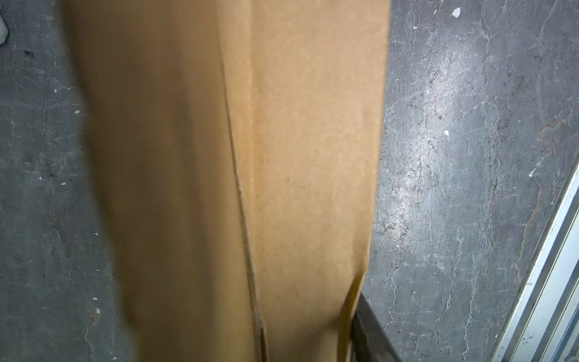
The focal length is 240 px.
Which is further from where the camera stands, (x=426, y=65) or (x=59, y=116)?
(x=59, y=116)

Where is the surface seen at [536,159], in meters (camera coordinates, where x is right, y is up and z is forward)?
(0.239, 0.019, 0.211)

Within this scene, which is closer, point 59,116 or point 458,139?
point 458,139

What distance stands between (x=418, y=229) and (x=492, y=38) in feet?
0.583

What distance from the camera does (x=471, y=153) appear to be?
0.215m

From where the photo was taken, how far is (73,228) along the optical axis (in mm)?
270

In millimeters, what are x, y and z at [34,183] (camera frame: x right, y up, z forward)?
(-265, -1, 264)

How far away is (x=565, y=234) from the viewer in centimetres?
22.2

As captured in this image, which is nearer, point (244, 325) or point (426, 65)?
point (244, 325)

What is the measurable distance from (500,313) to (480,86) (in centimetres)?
22.4

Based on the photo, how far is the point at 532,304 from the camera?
0.785 ft

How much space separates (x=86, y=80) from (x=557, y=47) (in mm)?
419

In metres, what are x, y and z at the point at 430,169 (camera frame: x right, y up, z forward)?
(0.139, 0.011, 0.222)

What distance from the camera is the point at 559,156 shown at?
208 mm

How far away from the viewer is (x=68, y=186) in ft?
0.856

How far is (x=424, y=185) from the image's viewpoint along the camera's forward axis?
8.87 inches

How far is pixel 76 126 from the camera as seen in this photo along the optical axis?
24.7 cm

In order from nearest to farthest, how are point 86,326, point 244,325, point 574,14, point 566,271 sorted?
1. point 244,325
2. point 574,14
3. point 566,271
4. point 86,326

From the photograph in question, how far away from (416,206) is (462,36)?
5.98 inches

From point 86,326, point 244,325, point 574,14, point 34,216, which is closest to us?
point 244,325

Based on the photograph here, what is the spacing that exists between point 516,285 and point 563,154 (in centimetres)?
13.1

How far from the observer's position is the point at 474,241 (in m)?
0.232

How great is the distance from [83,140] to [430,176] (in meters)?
0.348
